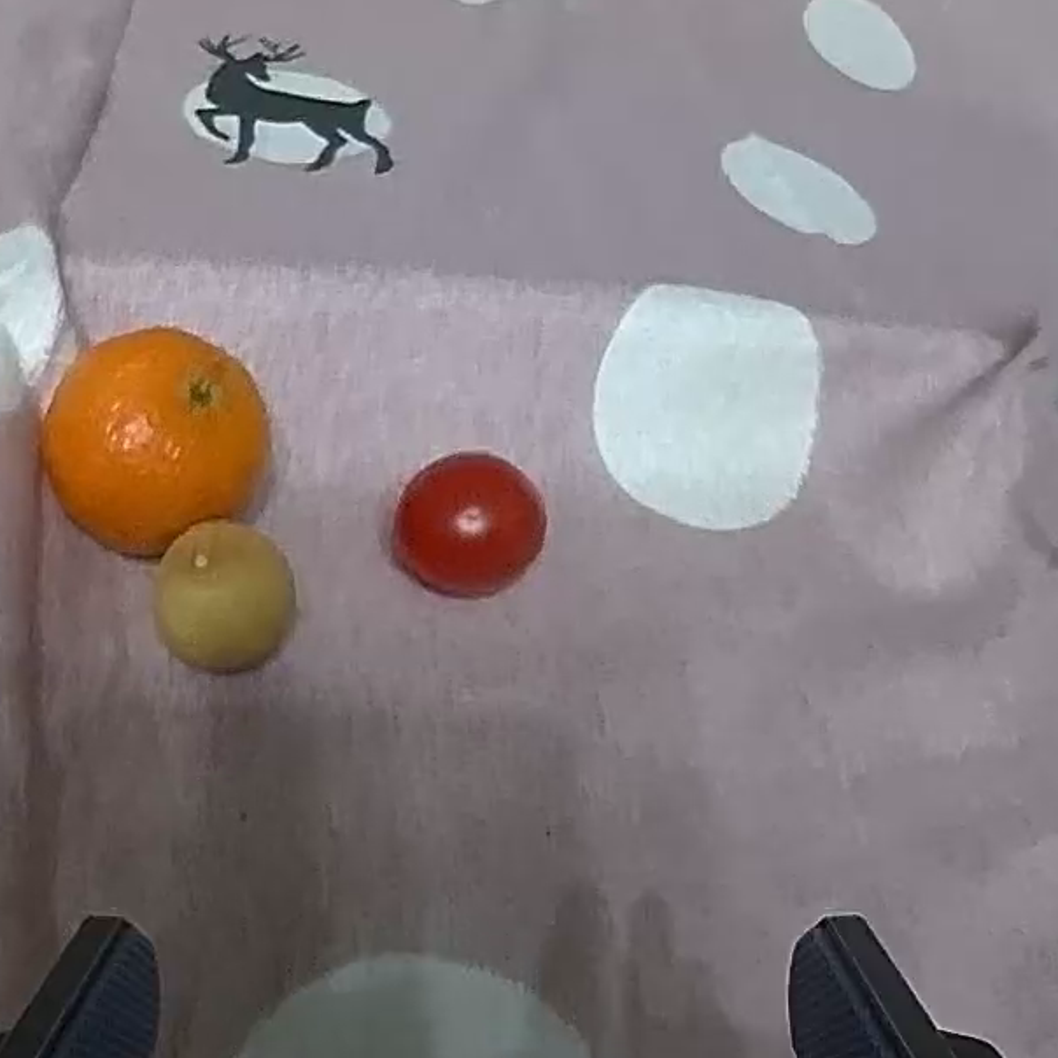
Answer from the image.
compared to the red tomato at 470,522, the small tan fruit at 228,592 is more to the left in this shot.
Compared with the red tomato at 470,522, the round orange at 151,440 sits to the left in the photo.
